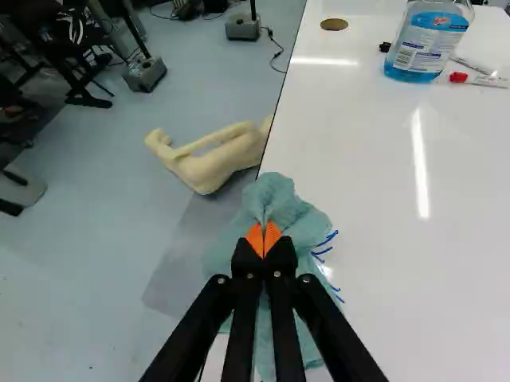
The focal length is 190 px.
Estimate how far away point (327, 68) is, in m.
0.424
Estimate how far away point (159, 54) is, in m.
2.115
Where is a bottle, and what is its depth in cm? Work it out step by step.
Pixel: (429, 40)
Edges: (400, 27), (453, 50)
Size in pixels = sqrt((453 - 400)^2 + (50 - 27)^2) = 58 px
True size: about 10.2 cm
Depth = focal length * true size / size in pixels = 190 * 10.2 / 58 = 33.4 cm
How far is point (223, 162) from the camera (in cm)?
100.5
